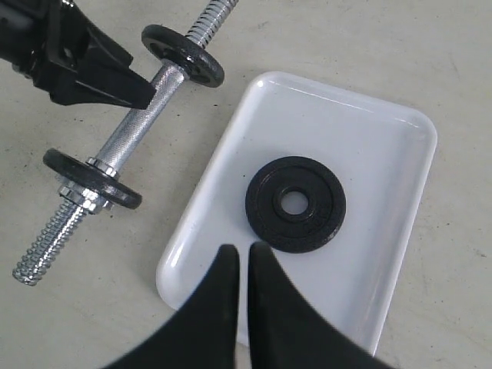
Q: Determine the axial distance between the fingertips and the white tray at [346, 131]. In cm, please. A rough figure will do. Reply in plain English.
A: Still 28cm.
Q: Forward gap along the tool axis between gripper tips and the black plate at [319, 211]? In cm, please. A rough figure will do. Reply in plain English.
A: About 21cm along the axis.
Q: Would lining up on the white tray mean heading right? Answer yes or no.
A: Yes
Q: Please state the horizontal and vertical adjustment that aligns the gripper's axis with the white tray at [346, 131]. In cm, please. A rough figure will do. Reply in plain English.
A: Go 11cm right and 3cm down.
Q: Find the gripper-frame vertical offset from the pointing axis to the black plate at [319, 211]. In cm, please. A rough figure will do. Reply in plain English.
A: Move 9cm down.
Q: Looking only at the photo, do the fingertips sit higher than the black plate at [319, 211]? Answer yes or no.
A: No.
